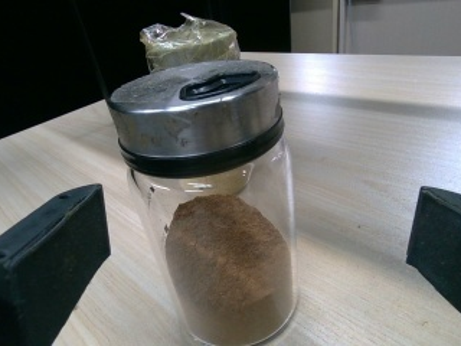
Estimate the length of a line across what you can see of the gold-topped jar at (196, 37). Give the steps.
Physical span ≈ 5.2 cm
Opposite edges: (145, 46), (235, 32)
Span in pixels = sqrt((235 - 145)^2 + (46 - 32)^2) = 91 px
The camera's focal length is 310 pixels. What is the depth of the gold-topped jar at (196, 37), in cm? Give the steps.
Distance = focal length * physical span / span in pixels = 310 * 5.2 / 91 = 17.7 cm
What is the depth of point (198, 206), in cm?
9.6
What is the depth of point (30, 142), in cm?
39.9
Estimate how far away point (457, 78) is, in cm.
35.5
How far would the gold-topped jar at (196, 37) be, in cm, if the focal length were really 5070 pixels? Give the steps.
Distance = focal length * physical span / span in pixels = 5070 * 5.2 / 91 = 289.7 cm
